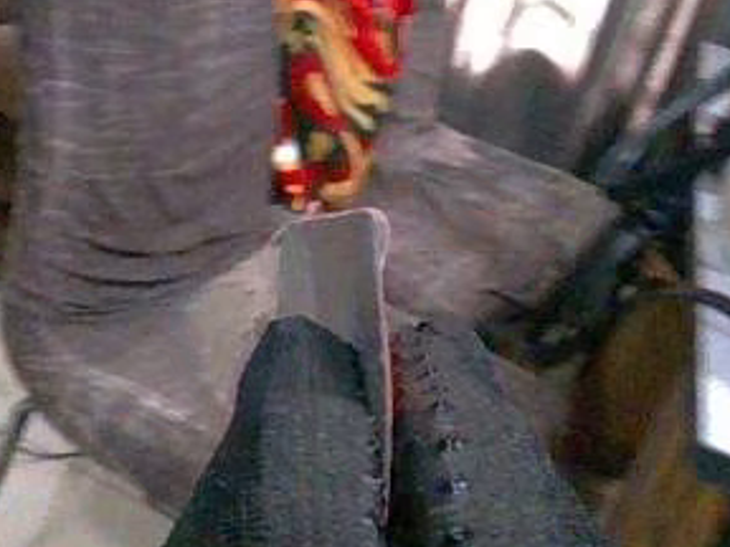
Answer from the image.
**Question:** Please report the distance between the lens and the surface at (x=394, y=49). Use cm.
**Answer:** 136.1 cm

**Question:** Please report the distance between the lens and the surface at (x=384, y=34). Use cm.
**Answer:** 134.4 cm

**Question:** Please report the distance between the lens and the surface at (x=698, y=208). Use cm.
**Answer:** 75.6 cm

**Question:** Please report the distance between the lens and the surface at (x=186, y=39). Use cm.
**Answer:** 95.6 cm

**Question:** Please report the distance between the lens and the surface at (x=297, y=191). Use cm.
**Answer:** 124.9 cm

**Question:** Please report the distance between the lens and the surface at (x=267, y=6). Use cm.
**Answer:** 105.8 cm

